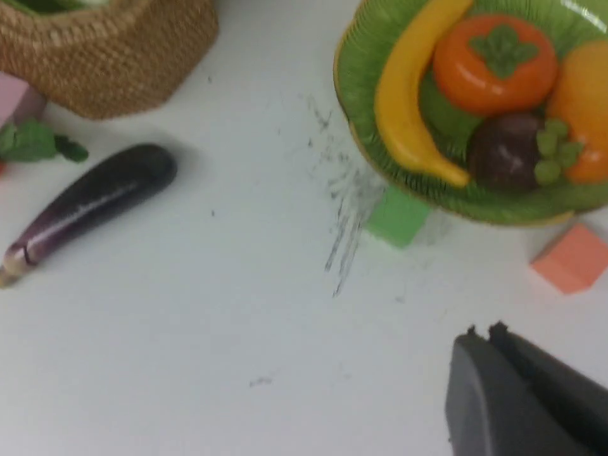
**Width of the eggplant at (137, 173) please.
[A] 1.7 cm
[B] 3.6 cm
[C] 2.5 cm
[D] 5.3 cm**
B

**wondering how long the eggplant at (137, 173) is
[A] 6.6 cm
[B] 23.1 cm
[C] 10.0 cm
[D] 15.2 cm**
D

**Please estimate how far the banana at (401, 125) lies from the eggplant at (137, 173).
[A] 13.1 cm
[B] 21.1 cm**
B

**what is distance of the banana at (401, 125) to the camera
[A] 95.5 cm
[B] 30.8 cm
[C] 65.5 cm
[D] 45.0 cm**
D

